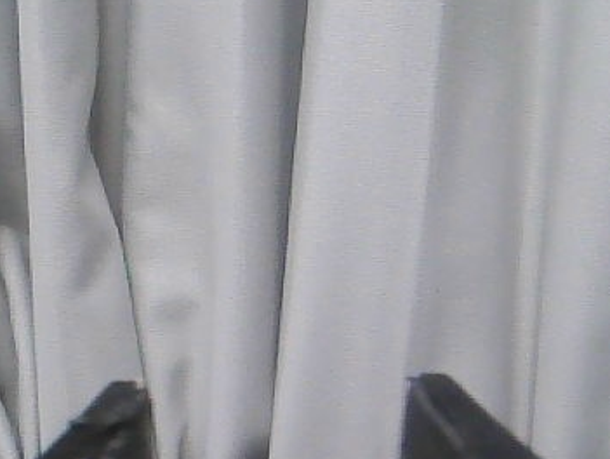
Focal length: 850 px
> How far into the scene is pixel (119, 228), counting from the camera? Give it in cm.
I'd estimate 56.1 cm.
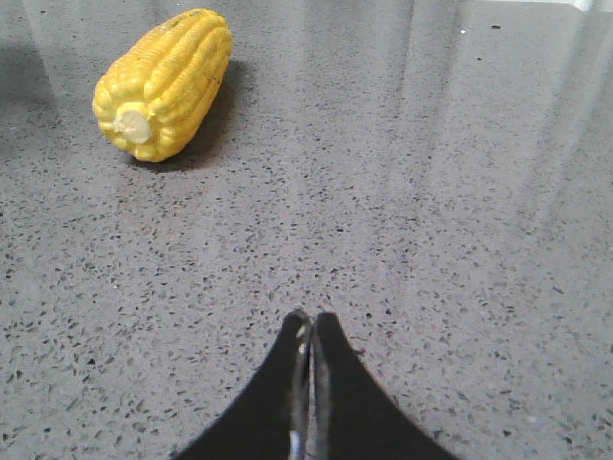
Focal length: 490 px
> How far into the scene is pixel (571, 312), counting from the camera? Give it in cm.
I'd estimate 18.8 cm.
